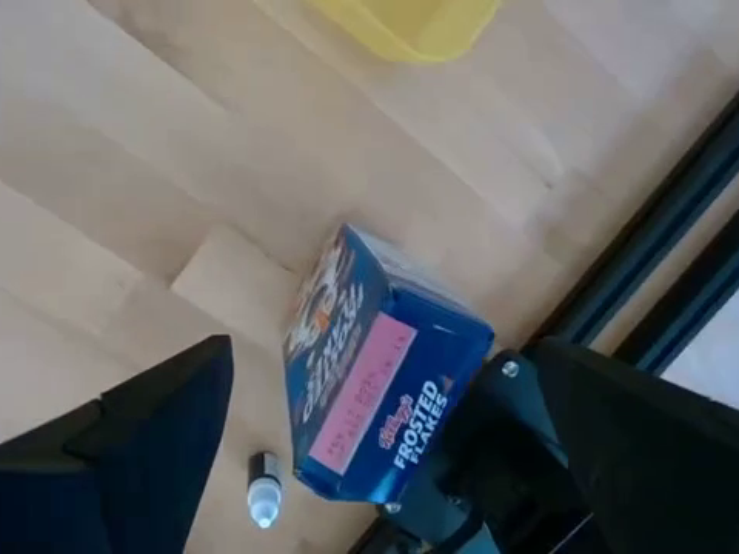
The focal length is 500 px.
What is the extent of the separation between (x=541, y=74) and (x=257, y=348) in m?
0.214

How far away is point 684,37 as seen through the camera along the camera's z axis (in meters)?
0.280

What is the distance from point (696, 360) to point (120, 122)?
0.374m

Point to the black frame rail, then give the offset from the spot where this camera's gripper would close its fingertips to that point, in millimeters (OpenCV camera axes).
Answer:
(696,183), offset (176, -70, 175)

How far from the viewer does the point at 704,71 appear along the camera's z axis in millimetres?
288

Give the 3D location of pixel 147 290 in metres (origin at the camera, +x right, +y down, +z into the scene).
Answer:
(-0.117, 0.007, 0.258)

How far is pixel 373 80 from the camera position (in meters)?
0.253

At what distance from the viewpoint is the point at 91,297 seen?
25.3 cm

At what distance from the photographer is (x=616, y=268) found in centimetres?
28.9

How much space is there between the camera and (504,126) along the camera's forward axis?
0.273m

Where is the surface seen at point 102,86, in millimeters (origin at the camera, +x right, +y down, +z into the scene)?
(-126, -90, 228)

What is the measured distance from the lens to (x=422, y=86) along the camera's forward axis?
0.259 metres

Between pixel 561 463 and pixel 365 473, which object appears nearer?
pixel 365 473

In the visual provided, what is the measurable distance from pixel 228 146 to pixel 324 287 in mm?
87

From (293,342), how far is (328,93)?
125mm

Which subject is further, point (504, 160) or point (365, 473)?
point (504, 160)

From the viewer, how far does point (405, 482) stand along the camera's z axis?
173mm

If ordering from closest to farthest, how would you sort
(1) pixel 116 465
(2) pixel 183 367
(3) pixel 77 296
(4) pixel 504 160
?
(1) pixel 116 465 → (2) pixel 183 367 → (3) pixel 77 296 → (4) pixel 504 160
